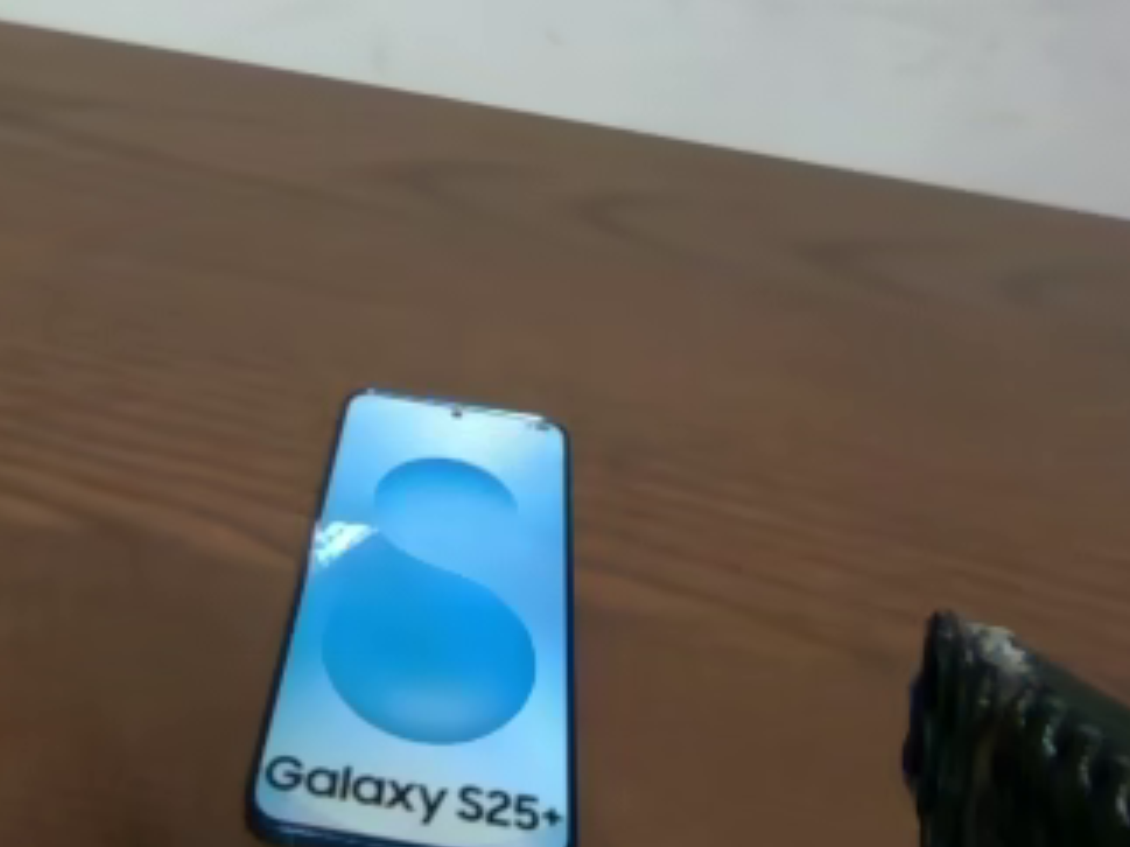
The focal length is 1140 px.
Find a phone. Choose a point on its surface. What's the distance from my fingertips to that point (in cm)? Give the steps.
Where the fingertips would meet: at (403, 687), depth ≈ 9.5 cm
Phone: at (418, 750), depth ≈ 26.8 cm
Forward = object depth − fingertip depth = 26.8 − 9.5 = 17.3 cm
Right of the fingertips ≈ 0.2 cm
Down from the fingertips ≈ 7.6 cm
Straight-line distance = √(forward² + right² + down²) = √(17.3² + 0.2² + 7.6²) = 18.9 cm
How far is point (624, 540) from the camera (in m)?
0.350
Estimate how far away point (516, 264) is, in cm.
47.9
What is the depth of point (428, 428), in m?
0.365
